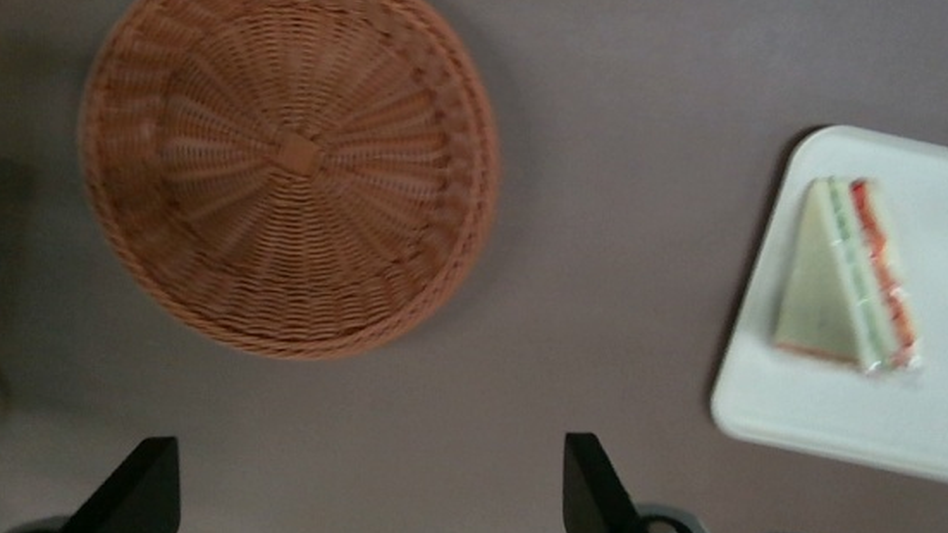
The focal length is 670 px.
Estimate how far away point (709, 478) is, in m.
0.564
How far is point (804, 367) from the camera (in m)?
0.538
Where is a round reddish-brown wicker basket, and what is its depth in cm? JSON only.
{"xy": [288, 141], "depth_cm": 49.9}
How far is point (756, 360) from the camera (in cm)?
53.8
